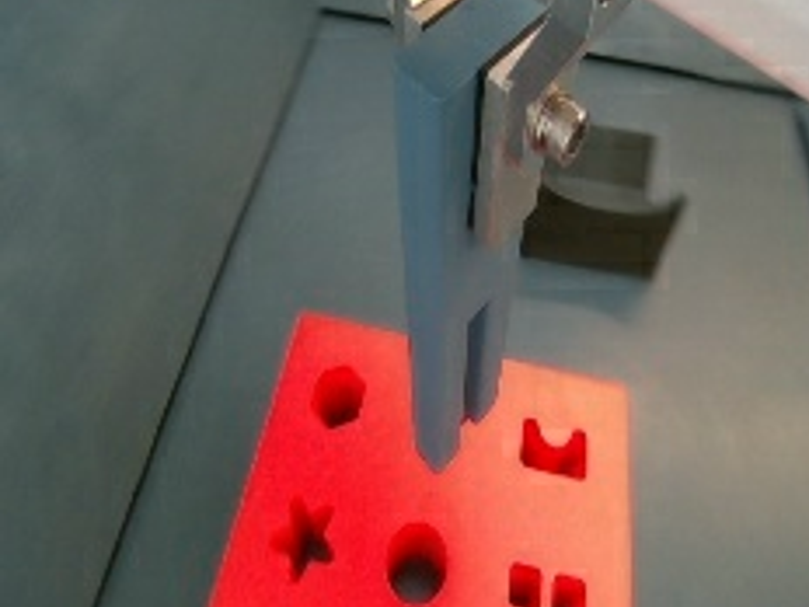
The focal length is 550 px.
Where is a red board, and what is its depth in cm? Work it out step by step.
Location: (521, 552)
Endpoints: (235, 526), (629, 526)
Size in pixels = 629 - 235 = 394 px
Physical size: about 23.3 cm
Distance from the camera = focal length * physical size / size in pixels = 550 * 23.3 / 394 = 32.5 cm
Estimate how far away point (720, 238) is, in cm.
50.2
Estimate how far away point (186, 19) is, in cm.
46.1
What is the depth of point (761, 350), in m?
0.447
